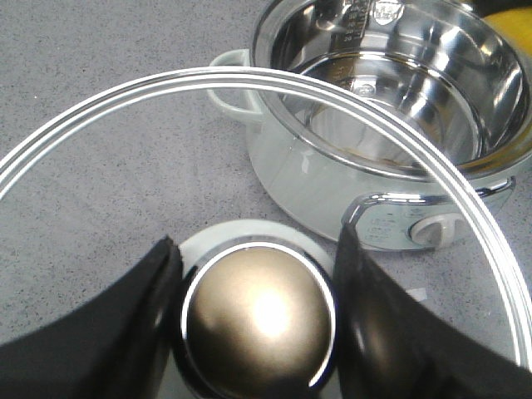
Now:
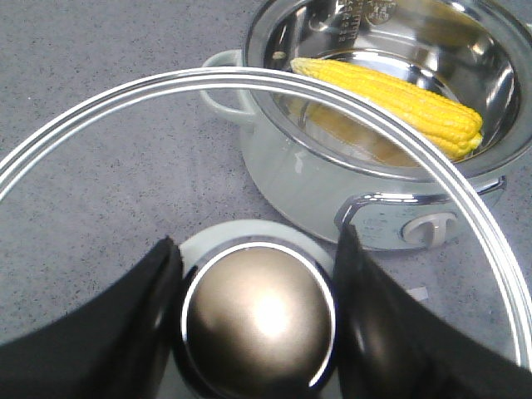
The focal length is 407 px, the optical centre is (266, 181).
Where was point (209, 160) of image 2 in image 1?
[215, 160]
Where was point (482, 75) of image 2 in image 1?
[490, 75]
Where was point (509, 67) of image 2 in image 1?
[517, 68]
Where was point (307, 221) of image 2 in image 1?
[313, 221]
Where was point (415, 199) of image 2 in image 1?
[422, 199]
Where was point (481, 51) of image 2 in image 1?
[489, 52]
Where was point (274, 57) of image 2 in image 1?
[281, 57]
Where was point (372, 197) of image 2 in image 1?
[380, 197]
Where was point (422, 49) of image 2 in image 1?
[429, 49]
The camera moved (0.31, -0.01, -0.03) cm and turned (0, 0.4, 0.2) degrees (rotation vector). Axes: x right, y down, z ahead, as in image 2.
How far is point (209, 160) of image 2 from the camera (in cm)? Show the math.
Match in image 1: (215, 160)
Lens distortion: small
Without the rotation = (215, 160) rotated by (0, -0.4, -0.2) degrees = (212, 160)
Shift in x = 212 - 209 = 3 px, too small to triangulate
Depth by eye ~ 43.0 cm
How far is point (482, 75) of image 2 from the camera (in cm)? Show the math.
Match in image 1: (490, 75)
Lens distortion: small
Without the rotation = (490, 75) rotated by (0, -0.4, -0.2) degrees = (486, 75)
Shift in x = 486 - 482 = 4 px, too small to triangulate
Depth by eye ~ 37.3 cm
